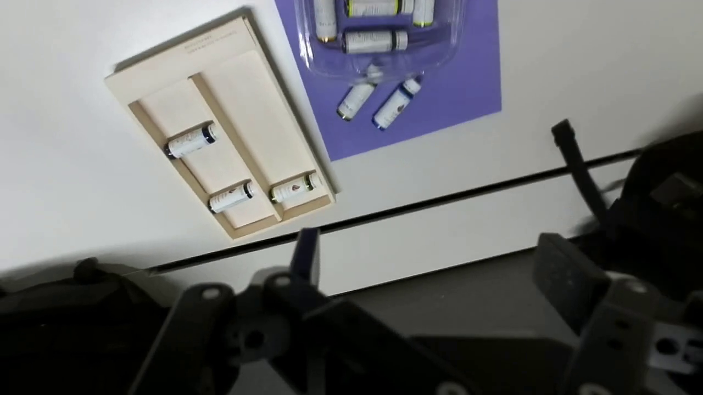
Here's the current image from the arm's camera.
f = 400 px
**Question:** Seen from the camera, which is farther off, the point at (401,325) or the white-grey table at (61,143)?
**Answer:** It's the point at (401,325).

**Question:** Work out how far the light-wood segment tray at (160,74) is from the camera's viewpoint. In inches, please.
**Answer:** The light-wood segment tray at (160,74) sits about 18 inches away.

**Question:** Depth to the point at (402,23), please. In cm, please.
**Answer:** Around 48 centimeters.

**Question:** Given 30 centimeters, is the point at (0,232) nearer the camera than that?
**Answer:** no

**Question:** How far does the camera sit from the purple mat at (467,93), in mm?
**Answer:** Maybe 552 millimeters.

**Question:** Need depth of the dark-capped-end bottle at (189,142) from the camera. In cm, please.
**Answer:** Close to 53 centimeters.

